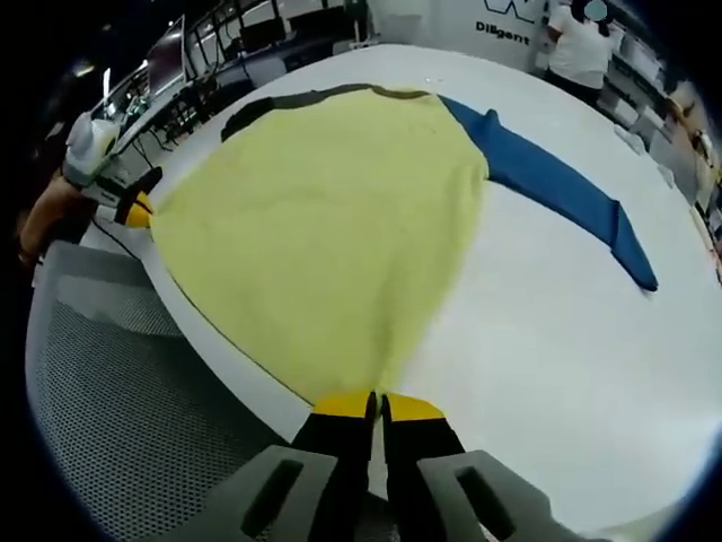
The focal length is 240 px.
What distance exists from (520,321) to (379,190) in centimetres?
15.6

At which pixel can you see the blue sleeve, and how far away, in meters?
[564, 186], 0.197 meters

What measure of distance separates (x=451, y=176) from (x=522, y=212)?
0.076 m

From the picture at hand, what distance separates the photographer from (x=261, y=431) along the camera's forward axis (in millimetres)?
121

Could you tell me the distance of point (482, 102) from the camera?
0.976ft

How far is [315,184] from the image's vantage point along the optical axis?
0.683 feet

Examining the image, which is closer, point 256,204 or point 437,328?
point 437,328

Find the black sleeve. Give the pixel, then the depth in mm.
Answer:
(255,110), 304 mm

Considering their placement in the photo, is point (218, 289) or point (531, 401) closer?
point (531, 401)

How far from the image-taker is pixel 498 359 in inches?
5.24

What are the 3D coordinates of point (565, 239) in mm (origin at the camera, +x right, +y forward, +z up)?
(180, 168, 41)

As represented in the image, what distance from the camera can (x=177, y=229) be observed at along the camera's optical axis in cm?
20.5

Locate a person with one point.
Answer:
[581, 45]

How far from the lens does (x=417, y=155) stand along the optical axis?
21.9 centimetres

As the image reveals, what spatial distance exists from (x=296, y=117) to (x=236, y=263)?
0.846ft

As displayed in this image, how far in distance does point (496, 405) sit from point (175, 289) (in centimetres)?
28.5

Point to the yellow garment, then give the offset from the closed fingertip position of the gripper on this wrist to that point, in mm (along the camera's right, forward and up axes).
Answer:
(327, 215), offset (-50, 62, 112)

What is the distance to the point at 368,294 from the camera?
0.519ft

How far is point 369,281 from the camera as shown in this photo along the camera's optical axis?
0.531ft

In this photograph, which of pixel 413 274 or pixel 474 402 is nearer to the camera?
pixel 474 402

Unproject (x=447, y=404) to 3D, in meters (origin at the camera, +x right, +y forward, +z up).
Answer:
(0.043, 0.124, -0.073)
